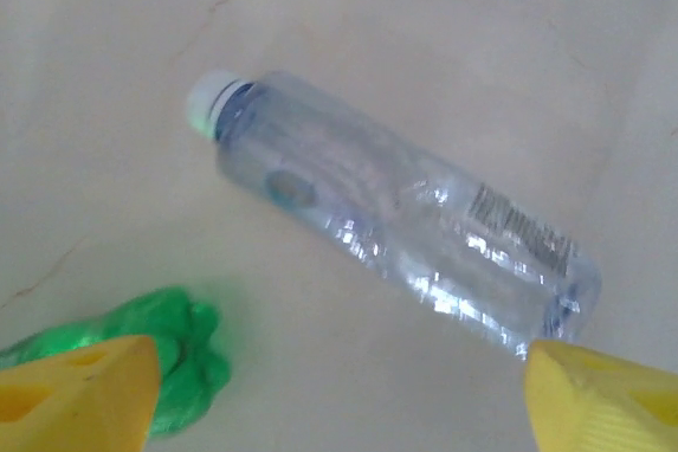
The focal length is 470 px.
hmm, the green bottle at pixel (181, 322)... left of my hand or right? left
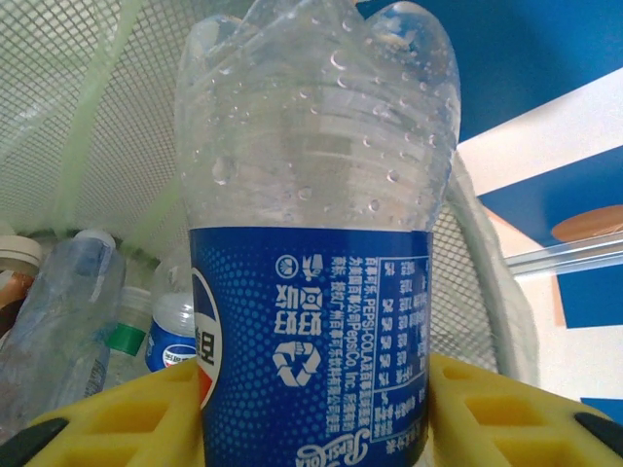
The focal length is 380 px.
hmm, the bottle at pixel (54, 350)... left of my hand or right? left
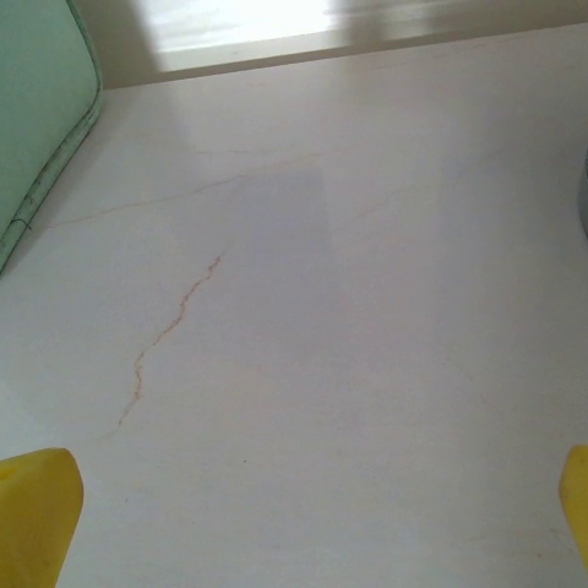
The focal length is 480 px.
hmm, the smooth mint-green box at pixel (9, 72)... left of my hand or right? left
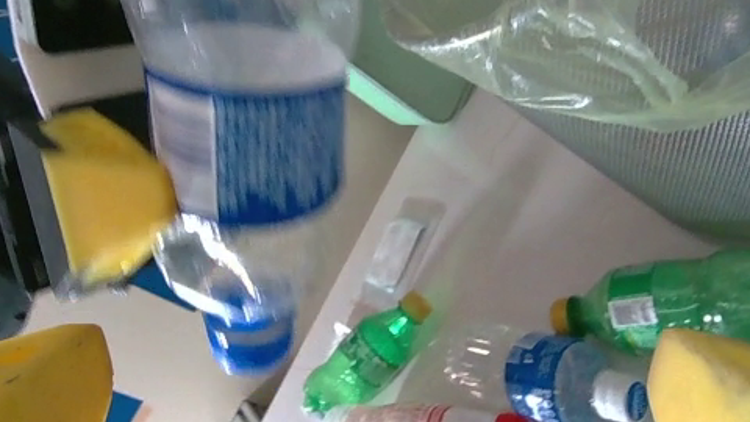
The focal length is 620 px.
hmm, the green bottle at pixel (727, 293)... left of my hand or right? right
